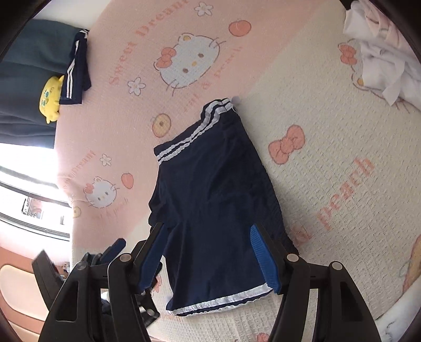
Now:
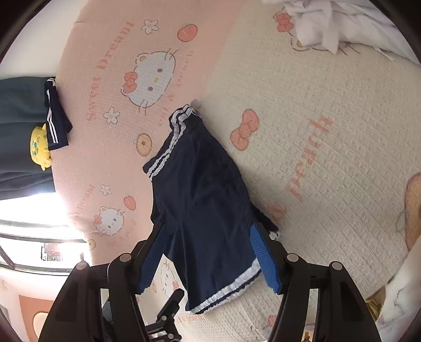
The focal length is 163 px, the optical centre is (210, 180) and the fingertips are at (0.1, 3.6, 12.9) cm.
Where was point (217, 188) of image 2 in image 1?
[242, 195]
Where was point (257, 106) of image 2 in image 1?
[306, 126]
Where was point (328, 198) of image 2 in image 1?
[353, 234]
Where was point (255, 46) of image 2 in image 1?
[314, 66]
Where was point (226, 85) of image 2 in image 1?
[275, 93]
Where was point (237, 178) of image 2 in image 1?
[269, 191]
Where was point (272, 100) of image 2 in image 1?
[323, 126]
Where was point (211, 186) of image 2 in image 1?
[236, 191]
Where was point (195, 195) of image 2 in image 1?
[212, 195]
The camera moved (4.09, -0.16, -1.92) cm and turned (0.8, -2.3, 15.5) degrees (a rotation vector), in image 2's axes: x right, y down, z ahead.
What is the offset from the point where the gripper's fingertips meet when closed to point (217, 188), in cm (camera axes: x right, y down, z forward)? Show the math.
Match in image 1: (242, 195)
Lens distortion: small
Without the rotation = (242, 195) rotated by (-0.8, 2.3, -15.5) degrees = (252, 187)
Shift in x = 252 - 217 = 35 px
Pixels from centre = 252 - 210 = 42 px
Depth = (focal length × move right - pixels from centre × move ahead) / shift = (163 × 4.09 - 42 × (-1.92)) / 35 = (666.67 - (-80.64)) / 35 = 747.31 / 35 = 21.4 cm
Right of the camera = (x - centre x) × depth / focal length = (217 - 210) × 21.4 / 163 = 0.9 cm
Down from the camera = (y - centre y) × depth / focal length = (188 - 180) × 21.4 / 163 = 1.1 cm
From the fingertips = (right, down, depth) - fingertips = (0.9, 1.1, 21.4) - (0.1, 3.6, 12.9) = (0.8, -2.5, 8.5) cm
If I closed now, would that point be between the fingertips? no
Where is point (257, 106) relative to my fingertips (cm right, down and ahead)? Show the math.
Match in image 1: (306, 126)
Lens distortion: too large to triangulate
Depth ≈ 17.4 cm
Right of the camera ≈ 5.7 cm
Down from the camera ≈ -8.8 cm
From the fingertips = (right, down, depth) - fingertips = (5.7, -8.8, 17.4) - (0.1, 3.6, 12.9) = (5.6, -12.4, 4.5) cm
If I closed now, would that point be between the fingertips? no
